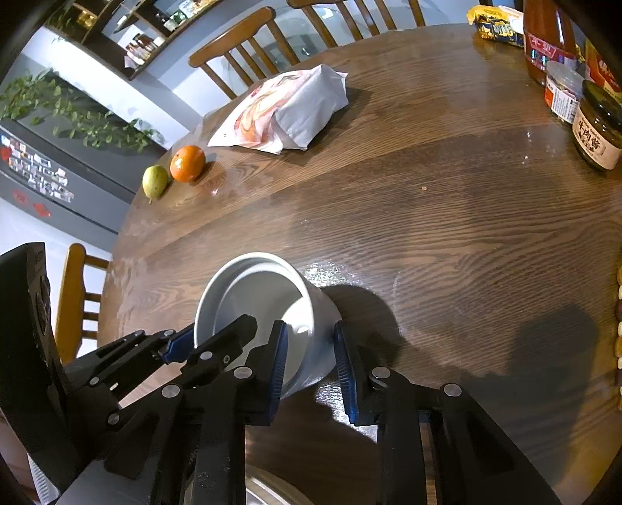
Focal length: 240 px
- farther of the spot at (x=256, y=241) and the spot at (x=392, y=267): spot at (x=256, y=241)
- the spot at (x=331, y=242) depth (from camera) (inches): 7.3
- the spot at (x=252, y=203) distance to camera (inches): 9.7
- camera depth of the spot at (x=224, y=256) (inches): 9.4
- camera proximity the spot at (x=396, y=203) vs the spot at (x=487, y=349): spot at (x=487, y=349)
- d(the spot at (x=256, y=241), the spot at (x=224, y=256)) (inches): 1.7
- true distance the spot at (x=331, y=242) to the spot at (x=396, y=203) (inches): 2.3
